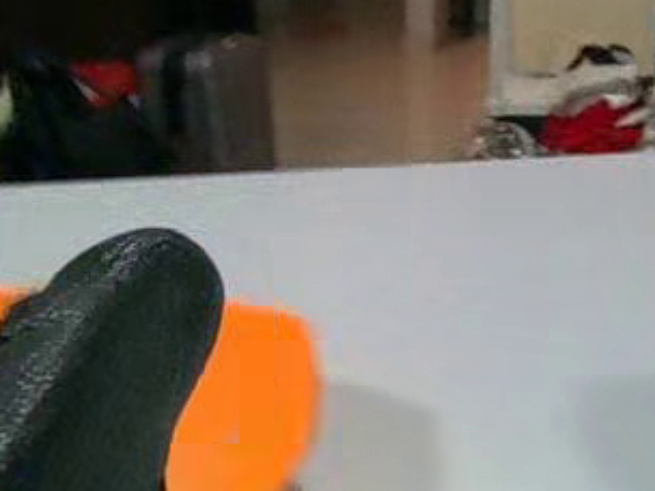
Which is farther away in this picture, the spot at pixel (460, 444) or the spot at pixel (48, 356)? The spot at pixel (460, 444)
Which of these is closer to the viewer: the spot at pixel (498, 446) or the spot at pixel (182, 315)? The spot at pixel (182, 315)
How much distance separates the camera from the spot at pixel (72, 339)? 7.3 centimeters
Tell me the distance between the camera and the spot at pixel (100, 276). 8.3 centimeters
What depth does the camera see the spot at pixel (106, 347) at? 7.6 centimeters
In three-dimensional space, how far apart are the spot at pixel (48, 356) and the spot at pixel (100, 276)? 1.3 centimeters
